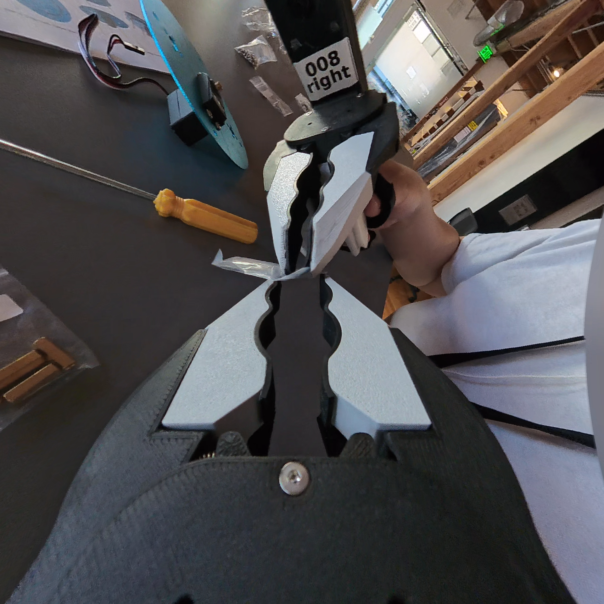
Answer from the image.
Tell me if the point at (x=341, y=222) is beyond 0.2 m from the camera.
Nope.
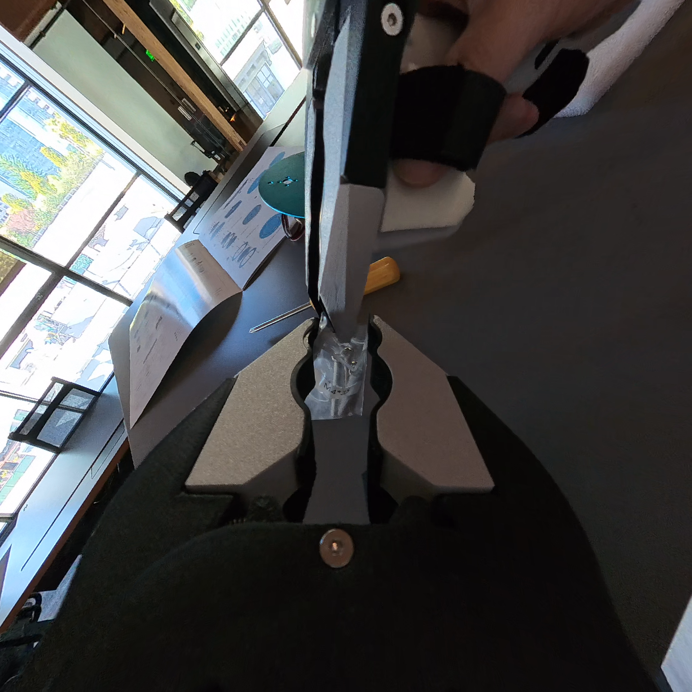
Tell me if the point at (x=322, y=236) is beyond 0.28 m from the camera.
Nope.
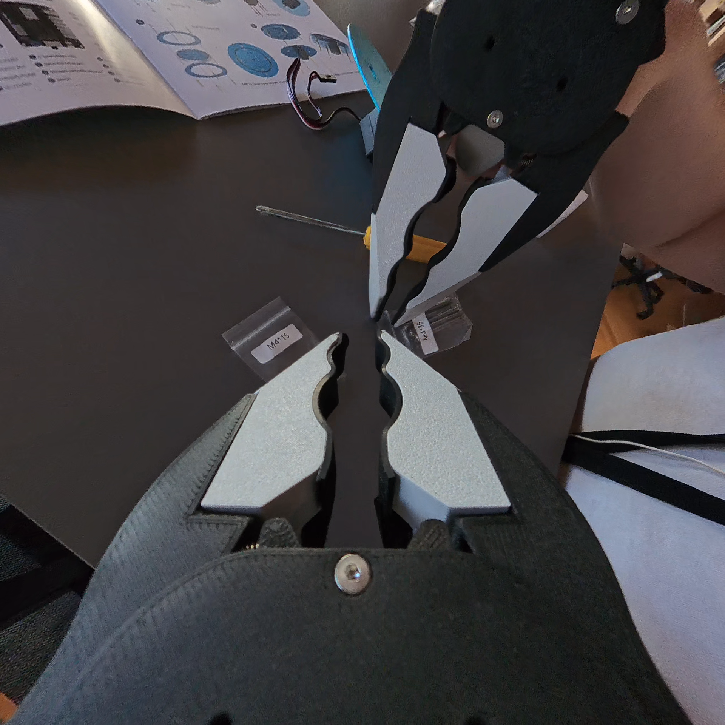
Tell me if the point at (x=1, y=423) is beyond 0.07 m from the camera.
Yep.
